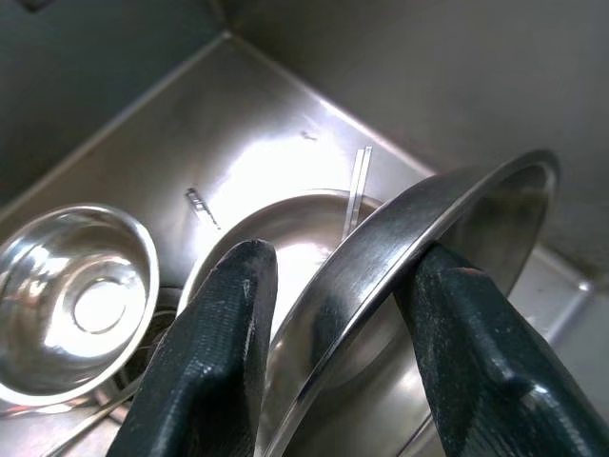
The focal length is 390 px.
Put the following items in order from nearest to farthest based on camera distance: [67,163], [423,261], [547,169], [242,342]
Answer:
[242,342] → [423,261] → [547,169] → [67,163]

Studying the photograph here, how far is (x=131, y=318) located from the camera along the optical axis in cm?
30.8

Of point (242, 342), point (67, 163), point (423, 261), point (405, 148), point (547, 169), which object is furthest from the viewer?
point (67, 163)

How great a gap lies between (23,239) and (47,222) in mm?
21

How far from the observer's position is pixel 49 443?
11.13 inches

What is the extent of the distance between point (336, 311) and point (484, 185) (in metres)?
0.047

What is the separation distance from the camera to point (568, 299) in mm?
297

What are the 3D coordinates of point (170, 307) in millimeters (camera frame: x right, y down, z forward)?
(-111, 64, 304)

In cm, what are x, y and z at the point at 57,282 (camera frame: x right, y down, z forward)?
(-21.4, 4.6, 32.2)

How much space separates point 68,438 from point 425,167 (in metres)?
0.349

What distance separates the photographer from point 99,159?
35.8 centimetres

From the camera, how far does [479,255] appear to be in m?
0.182

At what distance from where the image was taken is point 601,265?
26.4 cm

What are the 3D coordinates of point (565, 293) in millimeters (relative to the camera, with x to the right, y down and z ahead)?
(204, 52, 299)

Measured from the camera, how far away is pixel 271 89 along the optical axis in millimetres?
368

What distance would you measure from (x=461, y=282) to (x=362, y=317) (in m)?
0.021

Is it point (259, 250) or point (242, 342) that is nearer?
point (242, 342)

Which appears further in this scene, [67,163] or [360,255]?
[67,163]

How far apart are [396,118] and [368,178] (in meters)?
0.052

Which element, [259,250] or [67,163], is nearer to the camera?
[259,250]

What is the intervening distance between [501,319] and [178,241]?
0.300 m

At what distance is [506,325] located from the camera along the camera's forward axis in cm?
6.2

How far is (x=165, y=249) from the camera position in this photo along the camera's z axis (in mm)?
324
